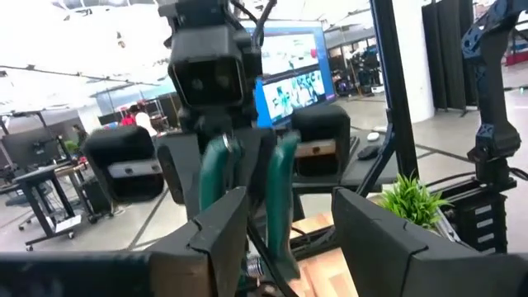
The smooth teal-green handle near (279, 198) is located 23 millimetres from the end effector's fingertips.
